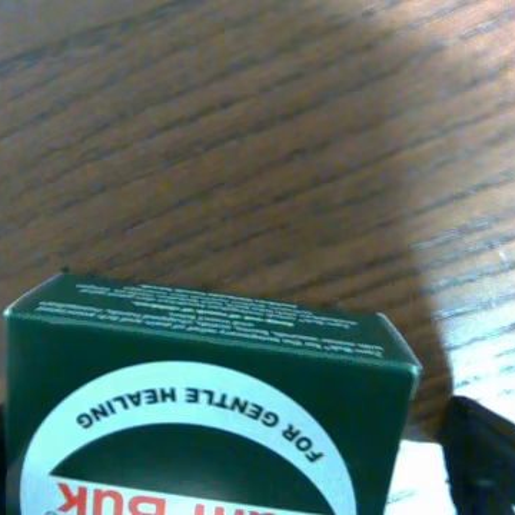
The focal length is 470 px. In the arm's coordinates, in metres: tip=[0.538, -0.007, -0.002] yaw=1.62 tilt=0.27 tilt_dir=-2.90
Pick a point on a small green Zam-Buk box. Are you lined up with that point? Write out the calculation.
Small green Zam-Buk box: at (203, 402)
Spot straight below the gripper: (223, 423)
Error right in the picture ≈ -0.001 m
Error up in the picture ≈ 0.017 m
Picture right, in the arm's axes = (cos(yaw), sin(yaw)) = (cos(1.62), sin(1.62)) = (-0.049, 0.999)
Picture up, in the arm's axes = (-sin(yaw), cos(yaw)) = (-0.999, -0.049)
Move = error right × picture right + error up × picture up = -0.001 × (-0.049, 0.999) + 0.017 × (-0.999, -0.049) = (-0.017, -0.002) m
Goal = tip + move = (0.538, -0.007) + (-0.017, -0.002) = (0.521, -0.009) m
Distance to move = √((-0.017)² + (-0.002)²) = 0.017 m
Lined up (within 0.02 m)? 0.017 < 0.02, so yes
